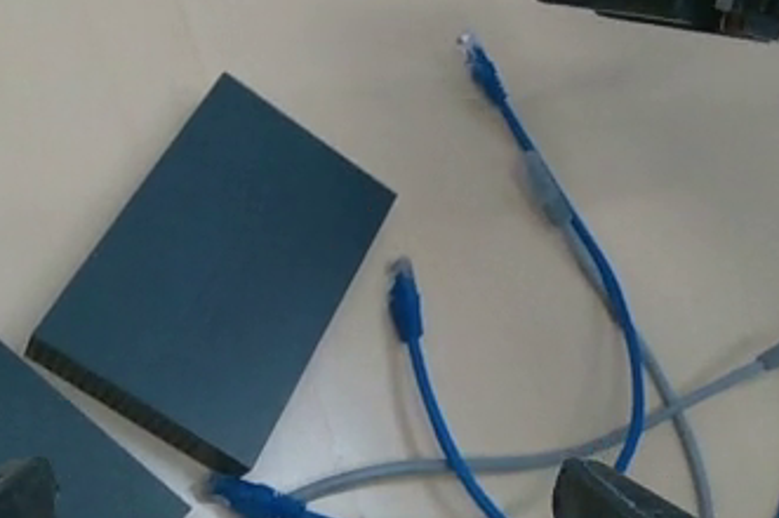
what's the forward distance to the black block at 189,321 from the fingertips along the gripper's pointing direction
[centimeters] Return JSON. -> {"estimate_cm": 16.9}
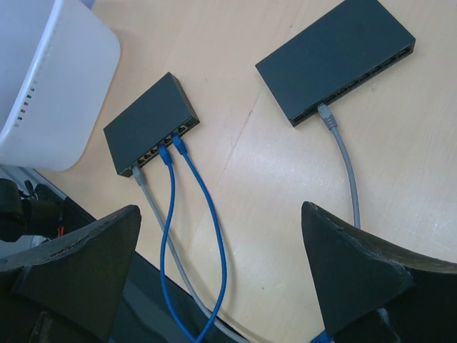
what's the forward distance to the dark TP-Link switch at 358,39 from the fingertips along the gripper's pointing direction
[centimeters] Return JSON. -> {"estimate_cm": 24.8}
